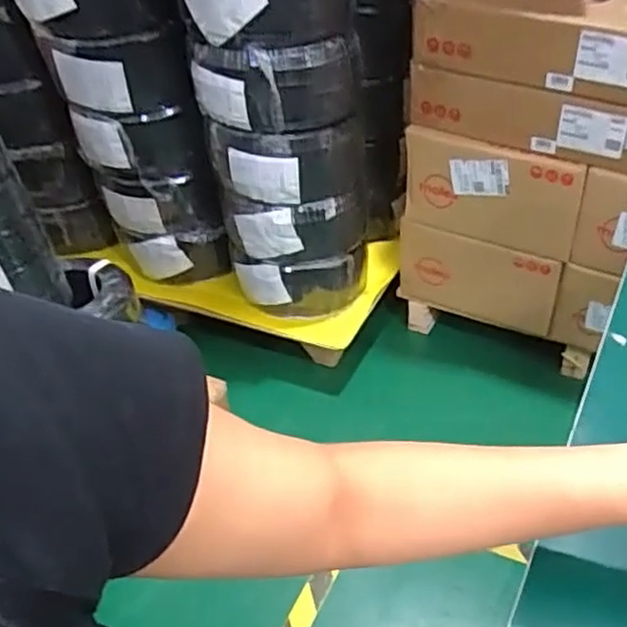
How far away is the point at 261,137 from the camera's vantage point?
144.9 centimetres

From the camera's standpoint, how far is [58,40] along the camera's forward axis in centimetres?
152.9

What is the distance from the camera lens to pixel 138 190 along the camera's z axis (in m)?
1.709

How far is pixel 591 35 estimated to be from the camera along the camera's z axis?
1223mm

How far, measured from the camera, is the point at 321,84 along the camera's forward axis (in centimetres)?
141.3

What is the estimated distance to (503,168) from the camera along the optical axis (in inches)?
55.93

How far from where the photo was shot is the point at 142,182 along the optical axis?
169.0cm

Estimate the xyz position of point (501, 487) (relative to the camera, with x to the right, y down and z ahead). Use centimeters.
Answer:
(11.7, 10.8, 39.5)

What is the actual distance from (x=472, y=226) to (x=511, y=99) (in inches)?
11.11

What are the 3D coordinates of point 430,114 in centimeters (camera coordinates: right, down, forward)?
(25.9, -40.1, 148.0)

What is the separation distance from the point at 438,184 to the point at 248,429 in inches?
49.02

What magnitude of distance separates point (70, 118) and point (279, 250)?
53.6 cm

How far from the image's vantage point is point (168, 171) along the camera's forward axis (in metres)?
1.660

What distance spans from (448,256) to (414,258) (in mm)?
89

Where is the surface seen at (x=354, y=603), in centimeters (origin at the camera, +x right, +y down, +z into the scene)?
(7.9, 53.6, 118.3)

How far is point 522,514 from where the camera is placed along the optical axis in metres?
0.391

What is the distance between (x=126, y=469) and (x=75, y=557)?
35 mm

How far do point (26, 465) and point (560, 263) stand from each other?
139.4 cm
